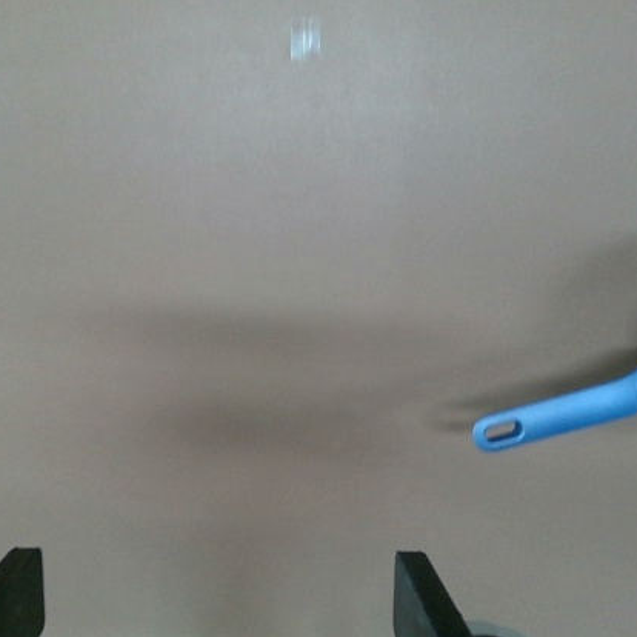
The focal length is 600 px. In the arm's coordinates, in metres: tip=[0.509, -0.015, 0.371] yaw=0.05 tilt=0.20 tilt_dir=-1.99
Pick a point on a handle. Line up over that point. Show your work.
Handle: at (576, 413)
Spot straight below the gripper: (285, 295)
Offset right in the image: about 0.215 m
Offset up in the image: about -0.067 m
Image right, in the arm's axes = (cos(yaw), sin(yaw)) = (cos(0.05), sin(0.05)) = (0.999, 0.050)
Image up, in the arm's axes = (-sin(yaw), cos(yaw)) = (-0.050, 0.999)
Move = offset right * image right + offset up * image up = 0.215 * (0.999, 0.050) + (-0.067) * (-0.050, 0.999) = (0.218, -0.056) m
Goal = tip + move = (0.509, -0.015) + (0.218, -0.056) = (0.727, -0.071) m
Length of the move = sqrt(0.218^2 + (-0.056)^2) = 0.225 m
Lined up to begin with (within 0.02 m)? 0.225 >= 0.02, so no
